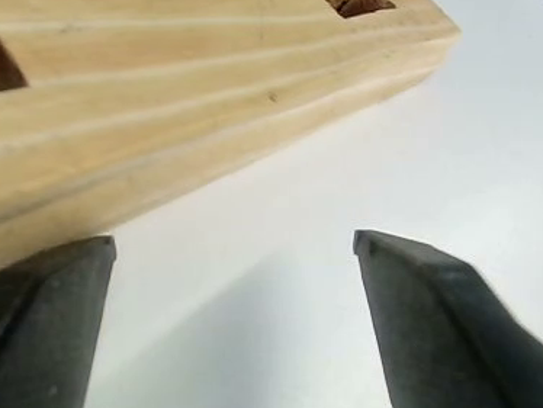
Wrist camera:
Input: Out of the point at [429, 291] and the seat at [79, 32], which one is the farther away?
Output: seat at [79, 32]
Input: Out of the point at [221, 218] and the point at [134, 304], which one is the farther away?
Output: point at [221, 218]
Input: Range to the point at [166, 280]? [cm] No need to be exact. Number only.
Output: 11
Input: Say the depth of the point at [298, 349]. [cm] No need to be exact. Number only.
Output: 11
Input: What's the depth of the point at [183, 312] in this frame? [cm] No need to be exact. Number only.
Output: 10
